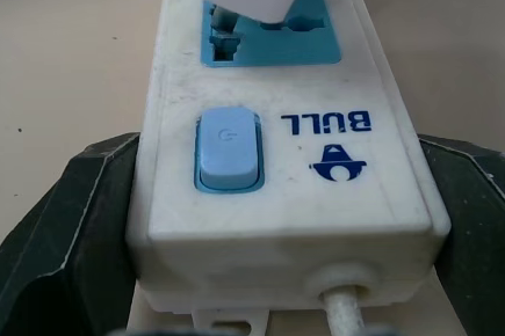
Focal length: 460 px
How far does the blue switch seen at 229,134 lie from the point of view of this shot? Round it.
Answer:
It's roughly 8 centimetres from the lens.
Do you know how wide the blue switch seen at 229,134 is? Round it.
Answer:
About 1 centimetre.
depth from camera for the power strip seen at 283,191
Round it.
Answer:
Its depth is about 8 centimetres.
